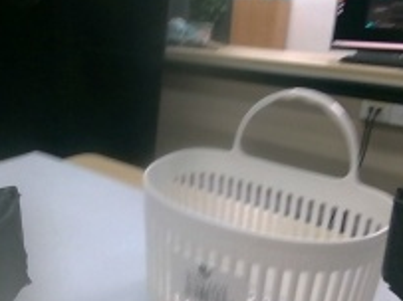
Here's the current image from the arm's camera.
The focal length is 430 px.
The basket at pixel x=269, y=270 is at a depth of 22 cm.
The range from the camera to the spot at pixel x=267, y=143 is 159 cm.
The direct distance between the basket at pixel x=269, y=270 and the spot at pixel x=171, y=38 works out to 184 cm.
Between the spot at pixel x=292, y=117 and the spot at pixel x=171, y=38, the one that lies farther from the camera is the spot at pixel x=171, y=38.
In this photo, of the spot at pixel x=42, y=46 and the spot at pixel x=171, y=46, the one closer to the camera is the spot at pixel x=42, y=46.
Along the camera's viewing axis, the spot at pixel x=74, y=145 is 161 cm out.
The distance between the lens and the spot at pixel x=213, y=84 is 166 cm.
